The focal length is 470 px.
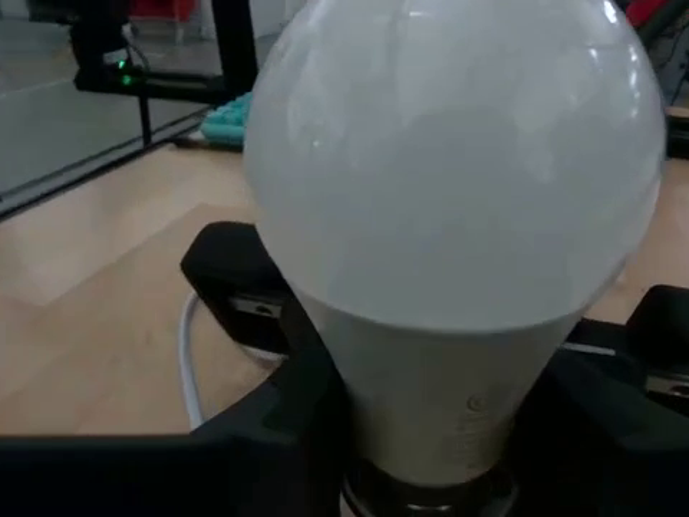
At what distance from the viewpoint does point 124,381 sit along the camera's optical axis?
0.724ft

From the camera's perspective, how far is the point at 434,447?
0.248 feet

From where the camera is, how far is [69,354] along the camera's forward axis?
0.780ft

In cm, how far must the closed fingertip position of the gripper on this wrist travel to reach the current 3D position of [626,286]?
21.0

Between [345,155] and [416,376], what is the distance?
0.030 meters

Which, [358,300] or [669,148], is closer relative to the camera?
[358,300]

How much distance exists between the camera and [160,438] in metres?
0.037

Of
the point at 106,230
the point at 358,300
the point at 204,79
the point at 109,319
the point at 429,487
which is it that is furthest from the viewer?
the point at 204,79

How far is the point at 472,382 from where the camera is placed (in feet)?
0.200

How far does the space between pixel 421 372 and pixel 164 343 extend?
20.9cm

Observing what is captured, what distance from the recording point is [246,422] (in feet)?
0.204

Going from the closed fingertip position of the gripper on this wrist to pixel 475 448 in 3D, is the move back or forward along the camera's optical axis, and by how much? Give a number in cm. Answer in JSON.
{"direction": "back", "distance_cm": 3.0}

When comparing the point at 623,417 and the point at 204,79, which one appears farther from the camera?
the point at 204,79

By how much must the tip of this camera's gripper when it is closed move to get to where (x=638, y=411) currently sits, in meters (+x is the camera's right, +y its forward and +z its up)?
(0.023, -0.046, -0.002)

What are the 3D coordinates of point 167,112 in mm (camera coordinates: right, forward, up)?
(-247, 669, 204)

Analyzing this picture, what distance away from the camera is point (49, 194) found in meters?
0.399

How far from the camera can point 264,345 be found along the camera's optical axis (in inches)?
7.40

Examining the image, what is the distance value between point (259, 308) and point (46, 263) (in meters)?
0.215

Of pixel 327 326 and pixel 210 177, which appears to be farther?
pixel 210 177

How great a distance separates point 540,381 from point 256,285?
10.0cm

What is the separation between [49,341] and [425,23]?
261 mm

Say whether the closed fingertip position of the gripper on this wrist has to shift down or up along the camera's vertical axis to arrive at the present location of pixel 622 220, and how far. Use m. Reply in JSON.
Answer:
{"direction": "up", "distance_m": 0.024}

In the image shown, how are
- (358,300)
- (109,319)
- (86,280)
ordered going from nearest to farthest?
(358,300), (109,319), (86,280)

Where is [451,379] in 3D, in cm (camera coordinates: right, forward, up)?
(1.4, 6.0, -1.6)

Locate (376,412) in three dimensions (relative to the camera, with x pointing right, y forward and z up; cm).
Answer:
(0.5, 7.4, -2.5)

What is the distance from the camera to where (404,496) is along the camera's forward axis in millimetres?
89

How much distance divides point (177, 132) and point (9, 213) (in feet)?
0.605
